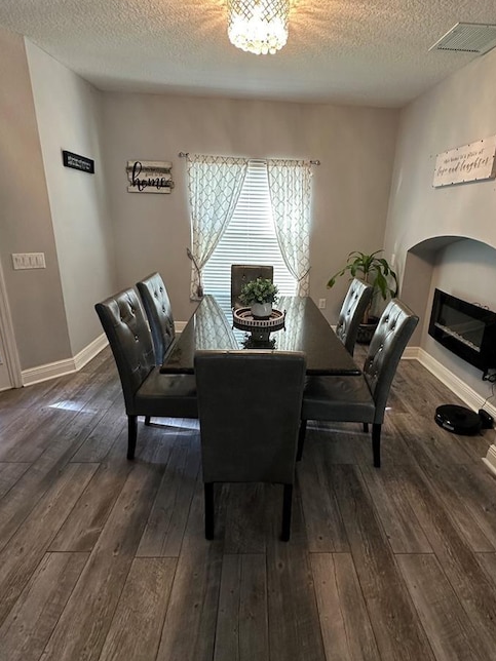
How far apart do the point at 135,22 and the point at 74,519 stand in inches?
114

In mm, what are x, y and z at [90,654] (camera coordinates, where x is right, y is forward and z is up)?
(-540, 1270, -1128)

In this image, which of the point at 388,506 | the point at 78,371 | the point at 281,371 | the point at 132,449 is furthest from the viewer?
the point at 78,371

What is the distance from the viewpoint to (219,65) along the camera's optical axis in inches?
106

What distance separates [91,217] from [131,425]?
241 cm

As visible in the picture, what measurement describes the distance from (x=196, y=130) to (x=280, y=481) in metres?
3.60

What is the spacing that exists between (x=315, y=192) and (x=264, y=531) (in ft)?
11.3

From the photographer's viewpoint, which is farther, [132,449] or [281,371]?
[132,449]

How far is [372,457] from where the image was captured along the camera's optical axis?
2.18m

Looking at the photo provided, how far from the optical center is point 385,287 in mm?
3508

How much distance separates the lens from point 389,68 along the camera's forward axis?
2.55m

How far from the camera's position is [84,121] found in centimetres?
334

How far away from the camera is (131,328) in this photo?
6.85 feet

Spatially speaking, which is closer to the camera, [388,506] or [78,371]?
[388,506]

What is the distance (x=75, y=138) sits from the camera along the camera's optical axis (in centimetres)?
319

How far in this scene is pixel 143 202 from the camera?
12.8ft

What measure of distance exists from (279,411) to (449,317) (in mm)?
2410

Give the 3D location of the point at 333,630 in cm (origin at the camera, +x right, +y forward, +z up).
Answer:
(33, 130, -113)

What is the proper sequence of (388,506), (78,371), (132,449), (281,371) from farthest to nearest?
1. (78,371)
2. (132,449)
3. (388,506)
4. (281,371)

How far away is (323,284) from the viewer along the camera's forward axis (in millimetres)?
4185

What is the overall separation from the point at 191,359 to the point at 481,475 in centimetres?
188

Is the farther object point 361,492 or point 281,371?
point 361,492

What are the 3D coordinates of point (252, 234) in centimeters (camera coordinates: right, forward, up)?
(7, 403, 115)
